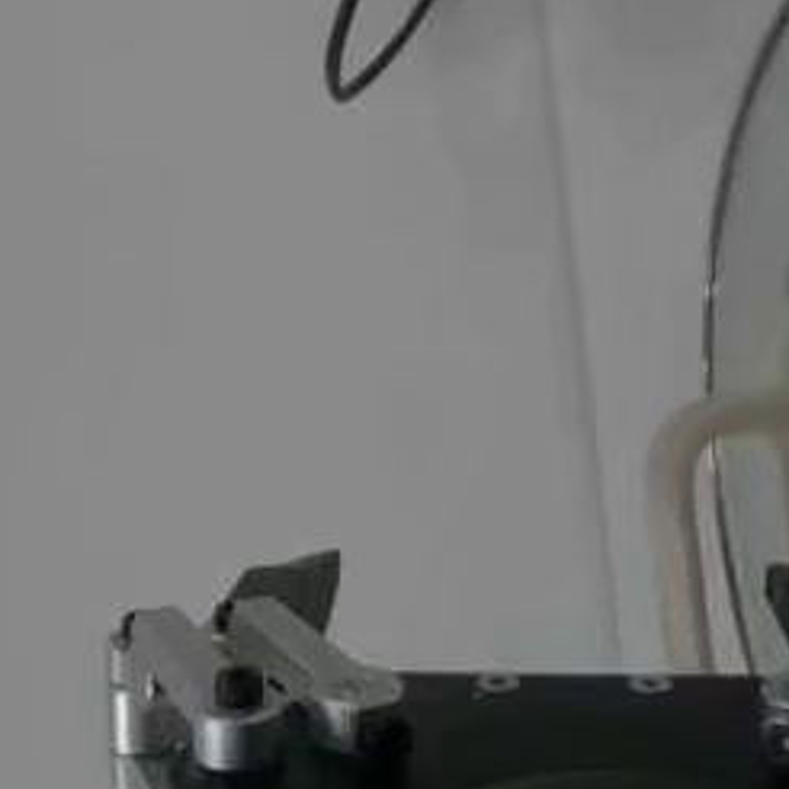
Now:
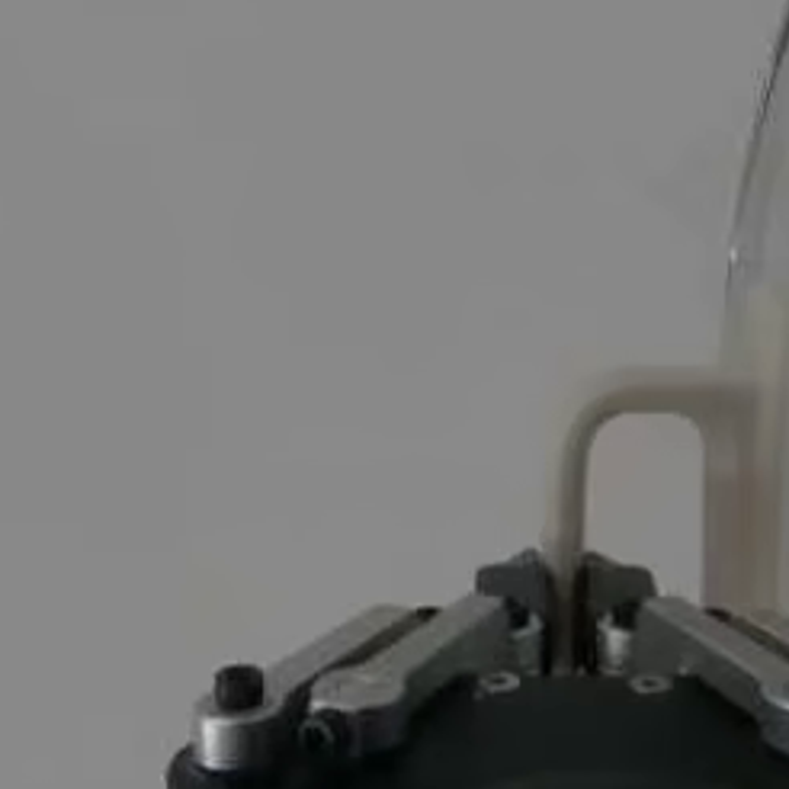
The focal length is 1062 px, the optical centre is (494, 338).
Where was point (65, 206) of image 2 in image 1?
out of view
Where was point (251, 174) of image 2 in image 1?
out of view
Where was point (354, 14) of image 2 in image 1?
out of view
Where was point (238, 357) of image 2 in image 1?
out of view
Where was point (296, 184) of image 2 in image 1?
out of view
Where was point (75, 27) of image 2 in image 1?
out of view
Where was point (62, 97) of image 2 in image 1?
out of view
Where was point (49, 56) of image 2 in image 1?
out of view
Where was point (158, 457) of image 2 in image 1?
out of view
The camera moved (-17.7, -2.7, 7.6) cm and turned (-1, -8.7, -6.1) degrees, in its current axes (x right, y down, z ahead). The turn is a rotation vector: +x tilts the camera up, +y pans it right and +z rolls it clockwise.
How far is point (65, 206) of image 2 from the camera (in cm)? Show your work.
In image 1: out of view, so can't triangulate
Depth by eye ≈ 48.2 cm
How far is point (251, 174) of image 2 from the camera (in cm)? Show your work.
In image 1: out of view, so can't triangulate
Depth by eye ≈ 47.9 cm
